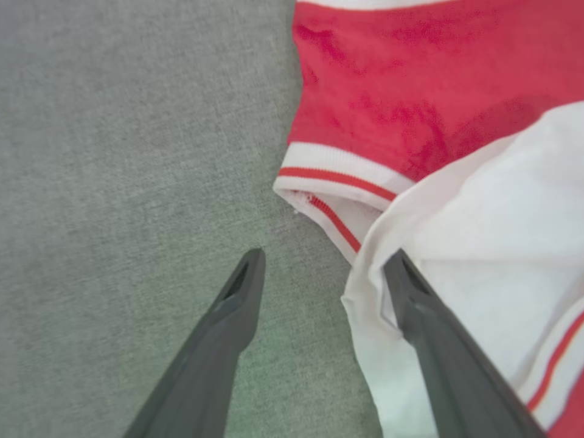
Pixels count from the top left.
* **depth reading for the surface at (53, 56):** 14.7 cm
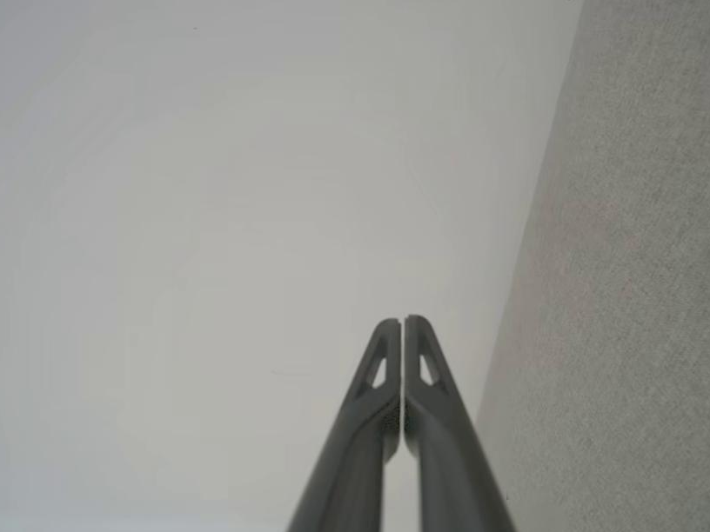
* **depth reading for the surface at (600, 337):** 23.6 cm
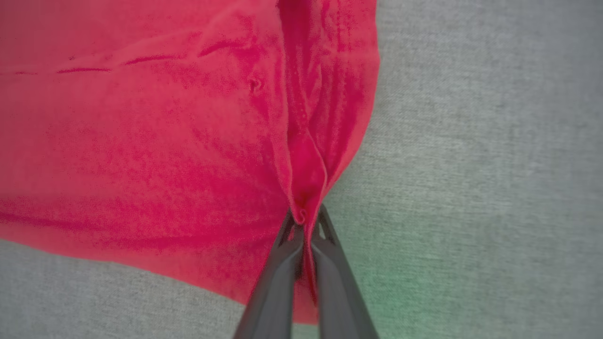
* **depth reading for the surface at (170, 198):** 10.8 cm
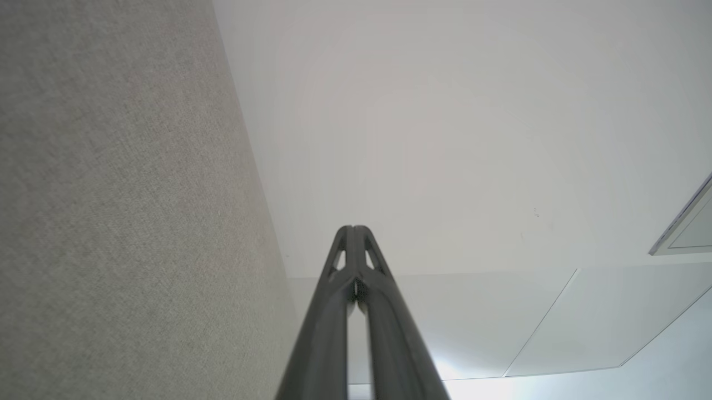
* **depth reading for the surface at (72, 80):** 13.3 cm
